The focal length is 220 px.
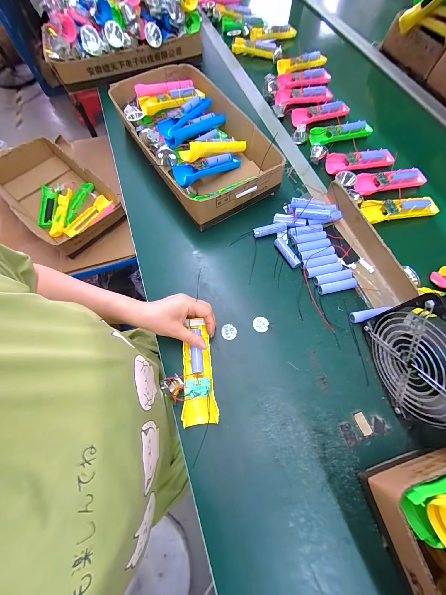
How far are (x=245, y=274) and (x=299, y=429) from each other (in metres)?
0.270

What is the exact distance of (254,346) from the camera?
1.243ft

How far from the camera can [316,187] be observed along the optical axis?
50.3cm

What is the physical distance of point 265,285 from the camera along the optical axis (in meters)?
0.423

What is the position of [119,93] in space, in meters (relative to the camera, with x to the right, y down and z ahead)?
(-0.249, -0.491, 0.542)

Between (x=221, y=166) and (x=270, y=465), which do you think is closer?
(x=270, y=465)

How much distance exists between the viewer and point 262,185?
0.446 meters

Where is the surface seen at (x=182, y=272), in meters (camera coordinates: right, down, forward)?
(-0.079, -0.048, 0.439)

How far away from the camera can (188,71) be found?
0.563m

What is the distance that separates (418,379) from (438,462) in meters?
0.091

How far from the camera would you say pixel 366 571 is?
27.4 centimetres

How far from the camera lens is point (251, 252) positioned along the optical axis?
45.2 cm

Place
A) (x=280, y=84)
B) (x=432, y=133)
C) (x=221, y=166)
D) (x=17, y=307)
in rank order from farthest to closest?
(x=432, y=133)
(x=280, y=84)
(x=221, y=166)
(x=17, y=307)

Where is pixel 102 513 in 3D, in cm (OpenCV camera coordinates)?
(-9.1, 16.4, 17.0)

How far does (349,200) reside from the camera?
0.433m

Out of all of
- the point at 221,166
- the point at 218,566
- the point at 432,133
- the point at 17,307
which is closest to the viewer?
the point at 17,307

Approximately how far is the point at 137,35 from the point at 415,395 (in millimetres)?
1015

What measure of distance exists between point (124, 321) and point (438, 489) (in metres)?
0.411

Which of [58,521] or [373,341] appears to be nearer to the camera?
[58,521]

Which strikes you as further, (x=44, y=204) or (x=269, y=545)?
(x=44, y=204)

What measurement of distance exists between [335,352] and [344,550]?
0.809 ft

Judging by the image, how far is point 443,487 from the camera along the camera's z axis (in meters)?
0.237

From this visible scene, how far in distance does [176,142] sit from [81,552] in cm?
62.0
